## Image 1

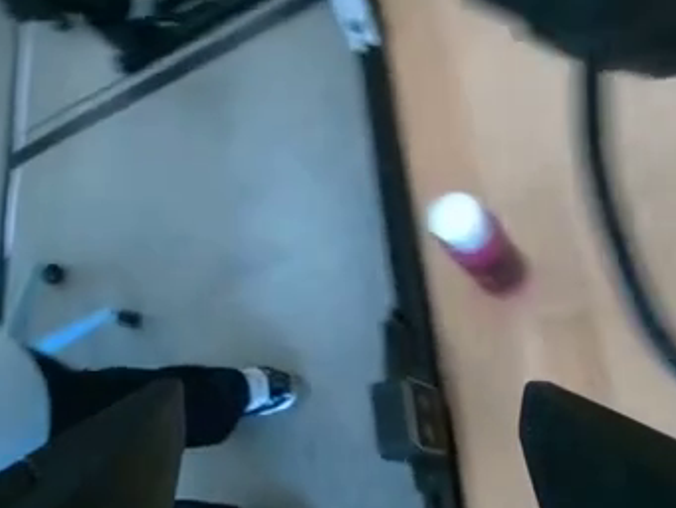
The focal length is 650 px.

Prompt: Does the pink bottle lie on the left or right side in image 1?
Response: Right

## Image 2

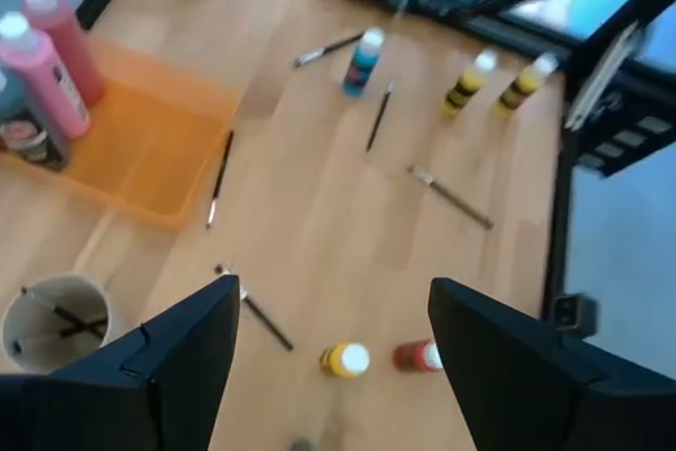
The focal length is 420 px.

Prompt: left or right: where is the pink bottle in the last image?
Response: Left

